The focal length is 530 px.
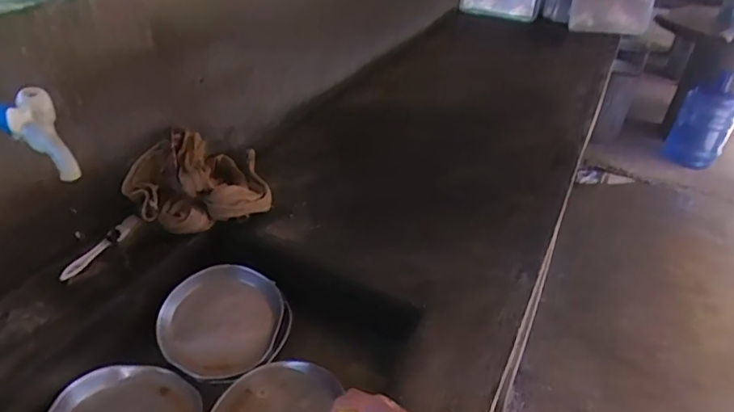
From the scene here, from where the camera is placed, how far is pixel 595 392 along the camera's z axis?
1.59 m

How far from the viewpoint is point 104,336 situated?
79.4cm

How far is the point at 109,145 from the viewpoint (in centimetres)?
88.2

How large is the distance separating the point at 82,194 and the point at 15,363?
27.6cm

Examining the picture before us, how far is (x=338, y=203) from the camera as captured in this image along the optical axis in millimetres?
1291

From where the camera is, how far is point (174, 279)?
0.89 meters

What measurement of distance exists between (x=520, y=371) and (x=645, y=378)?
1.317 ft

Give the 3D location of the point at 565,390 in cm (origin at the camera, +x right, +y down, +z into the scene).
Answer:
(60.2, 56.0, 159.3)

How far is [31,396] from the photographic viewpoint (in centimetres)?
71.6

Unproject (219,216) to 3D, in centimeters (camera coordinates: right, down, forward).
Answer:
(-26.6, 1.8, 94.7)

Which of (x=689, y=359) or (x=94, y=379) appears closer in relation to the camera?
(x=94, y=379)

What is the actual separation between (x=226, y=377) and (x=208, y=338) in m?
0.08

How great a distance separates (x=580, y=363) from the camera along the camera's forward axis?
1674 mm

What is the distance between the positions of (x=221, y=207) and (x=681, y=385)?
154.5 cm

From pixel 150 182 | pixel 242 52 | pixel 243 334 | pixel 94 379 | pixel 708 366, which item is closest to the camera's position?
pixel 94 379

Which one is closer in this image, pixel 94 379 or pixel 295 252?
pixel 94 379

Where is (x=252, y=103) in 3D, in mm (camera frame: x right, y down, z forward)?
(-271, -244, 1245)

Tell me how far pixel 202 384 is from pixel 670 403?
1.43 meters

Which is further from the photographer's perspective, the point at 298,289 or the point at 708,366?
the point at 708,366

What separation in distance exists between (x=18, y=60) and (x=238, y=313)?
49.1 cm

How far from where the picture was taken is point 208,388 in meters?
0.81

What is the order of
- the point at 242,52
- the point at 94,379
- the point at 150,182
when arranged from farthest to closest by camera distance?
the point at 242,52 → the point at 150,182 → the point at 94,379

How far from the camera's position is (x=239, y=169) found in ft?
3.38
